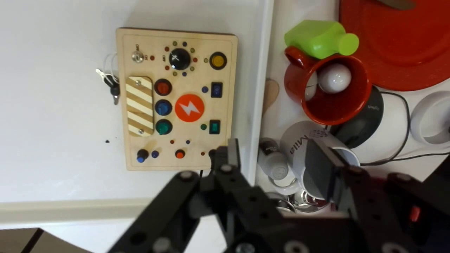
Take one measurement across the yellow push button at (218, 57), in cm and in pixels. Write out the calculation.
Actual size ≈ 2.3 cm
Edge pixels: (218, 51), (218, 69)
Apparent size = 69 − 51 = 18 px
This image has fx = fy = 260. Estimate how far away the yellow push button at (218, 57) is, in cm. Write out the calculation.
Depth = focal length × actual size ÷ apparent size = 260 × 2.3 ÷ 18 = 33.2 cm
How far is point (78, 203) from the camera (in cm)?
41.7
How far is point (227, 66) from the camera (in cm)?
34.0
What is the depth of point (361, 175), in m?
0.122
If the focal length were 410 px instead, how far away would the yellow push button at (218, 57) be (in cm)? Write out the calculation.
Depth = focal length × actual size ÷ apparent size = 410 × 2.3 ÷ 18 = 52.4 cm
